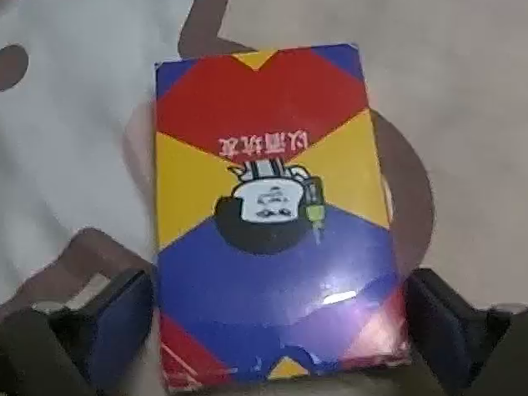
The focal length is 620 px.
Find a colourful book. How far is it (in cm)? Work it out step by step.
Position in the image: (278, 261)
Opposite edges: (157, 228), (385, 201)
Size in the image = sqrt((385 - 157)^2 + (228 - 201)^2) = 230 px
Physical size ≈ 5.3 cm
Depth = focal length * physical size / size in the image = 620 * 5.3 / 230 = 14.3 cm
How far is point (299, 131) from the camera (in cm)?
14.6
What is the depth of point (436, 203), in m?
0.174
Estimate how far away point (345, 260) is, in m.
0.133
